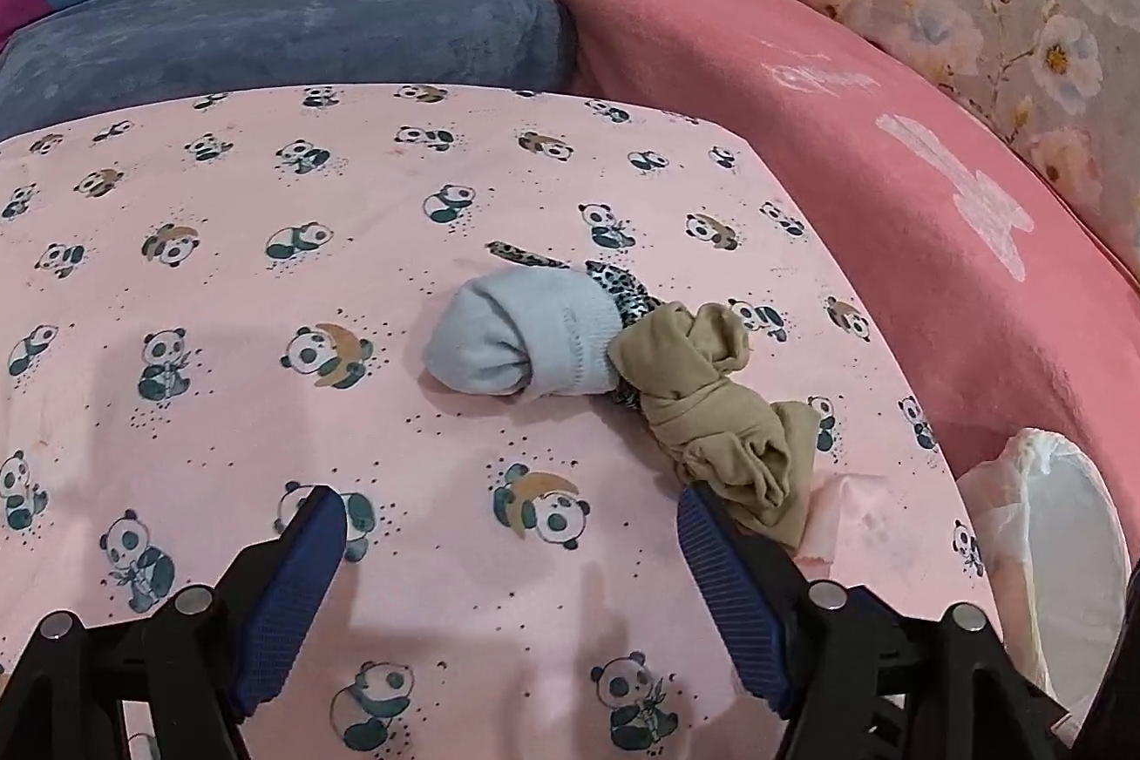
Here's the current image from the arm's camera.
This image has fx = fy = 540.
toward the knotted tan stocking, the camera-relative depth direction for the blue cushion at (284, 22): closer
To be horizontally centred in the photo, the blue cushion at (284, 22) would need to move right.
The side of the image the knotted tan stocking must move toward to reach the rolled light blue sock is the left.
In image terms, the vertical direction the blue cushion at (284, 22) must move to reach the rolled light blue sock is down.
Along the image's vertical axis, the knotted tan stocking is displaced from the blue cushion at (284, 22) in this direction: down.
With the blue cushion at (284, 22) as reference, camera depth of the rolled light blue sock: closer.
